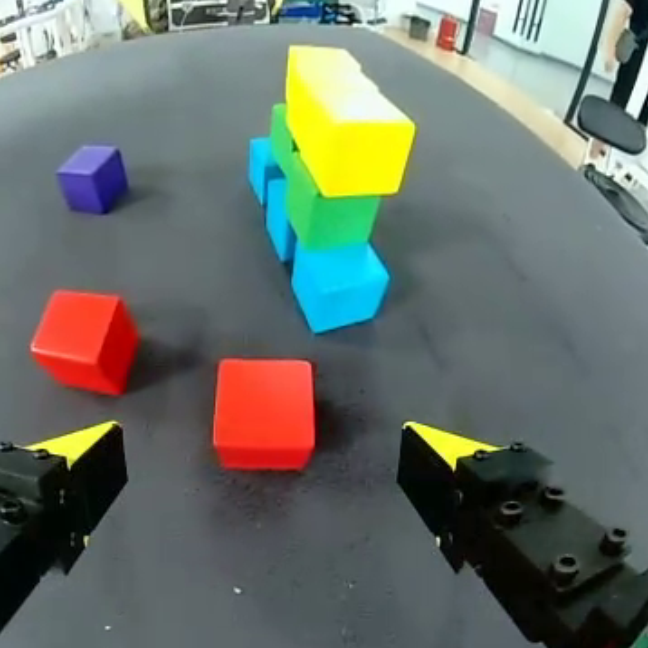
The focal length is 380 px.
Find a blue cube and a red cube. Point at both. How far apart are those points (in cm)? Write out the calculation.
Blue cube: pixel (343, 281), depth ≈ 14.8 cm
Red cube: pixel (266, 408), depth ≈ 11.1 cm
Offset in the image plane ≈ 4.9 cm
Depth offset = 14.8 - 11.1 = 3.7 cm
Straight-line distance = √(offset in the image plane² + depth offset²) = √(4.9² + 3.7²) = 6.1 cm
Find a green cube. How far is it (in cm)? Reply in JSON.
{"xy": [326, 225], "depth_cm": 14.3}
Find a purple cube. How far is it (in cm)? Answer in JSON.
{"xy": [93, 180], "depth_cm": 19.1}
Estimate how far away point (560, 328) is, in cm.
16.9
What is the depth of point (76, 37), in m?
2.286
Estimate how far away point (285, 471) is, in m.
0.126
